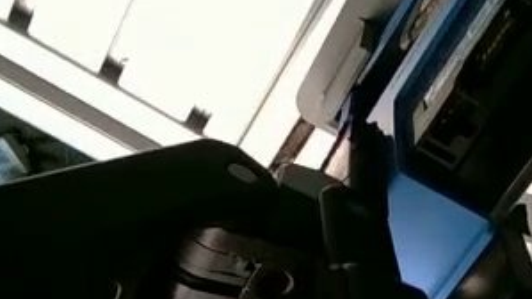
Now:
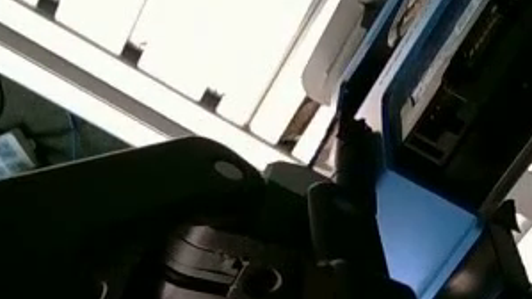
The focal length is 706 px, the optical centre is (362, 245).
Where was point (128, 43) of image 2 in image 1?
[108, 59]
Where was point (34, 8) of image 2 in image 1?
[5, 21]
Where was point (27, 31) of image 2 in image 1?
out of view
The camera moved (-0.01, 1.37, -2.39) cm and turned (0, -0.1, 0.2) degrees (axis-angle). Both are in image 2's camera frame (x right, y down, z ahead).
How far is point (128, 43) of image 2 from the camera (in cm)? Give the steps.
In image 1: (108, 59)
Lens distortion: small
With the camera's turn undone = (108, 59) rotated by (0, 0.1, -0.2) degrees = (109, 60)
Parallax in x = 109 - 128 = -19 px
Pixels from centre = 109 - 362 = -253 px
Depth = (focal length × move right - pixels from centre × move ahead) / parallax = (706 × (-0.01) - (-253) × (-2.39)) / (-19) = (-7.06 - 604.67) / (-19) = -611.73 / (-19) = 32.2 cm
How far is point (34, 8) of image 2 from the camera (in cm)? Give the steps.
In image 1: (5, 21)
Lens distortion: small
With the camera's turn undone = (5, 21) rotated by (0, 0.1, -0.2) degrees = (6, 22)
Parallax in x = 6 - 34 = -28 px
Pixels from centre = 6 - 362 = -356 px
Depth = (focal length × move right - pixels from centre × move ahead) / parallax = (706 × (-0.01) - (-356) × (-2.39)) / (-28) = (-7.06 - 850.84) / (-28) = -857.9 / (-28) = 30.6 cm
